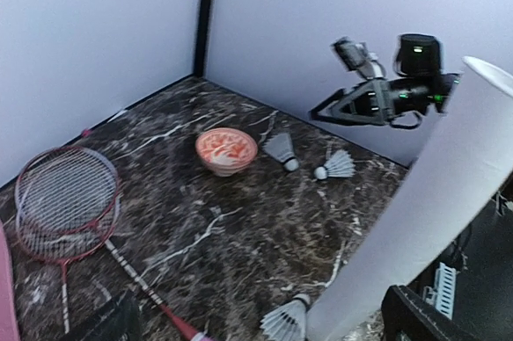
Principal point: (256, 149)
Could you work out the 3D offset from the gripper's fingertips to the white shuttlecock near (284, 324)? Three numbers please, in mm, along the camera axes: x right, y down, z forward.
(37, 192, 282)
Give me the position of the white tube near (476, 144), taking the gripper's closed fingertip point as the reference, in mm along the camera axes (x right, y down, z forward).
(128, -57, 53)
